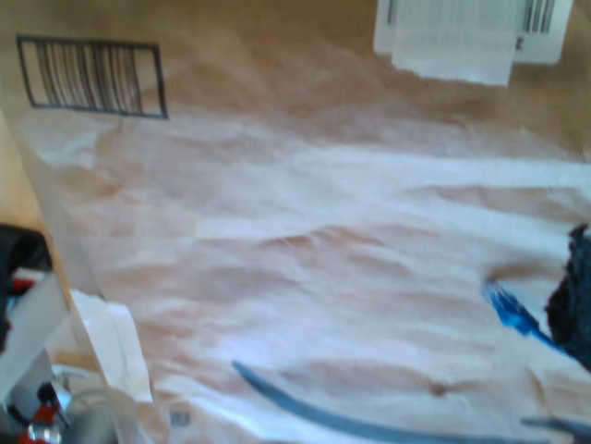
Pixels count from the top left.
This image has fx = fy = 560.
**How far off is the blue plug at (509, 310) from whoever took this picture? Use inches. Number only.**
12.7

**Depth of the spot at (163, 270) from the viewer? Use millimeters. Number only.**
387

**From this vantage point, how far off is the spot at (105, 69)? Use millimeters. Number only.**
270

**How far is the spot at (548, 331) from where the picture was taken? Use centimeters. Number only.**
34.3

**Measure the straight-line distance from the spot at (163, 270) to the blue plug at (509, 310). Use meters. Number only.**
0.222

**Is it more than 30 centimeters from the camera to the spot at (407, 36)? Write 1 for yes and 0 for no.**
0

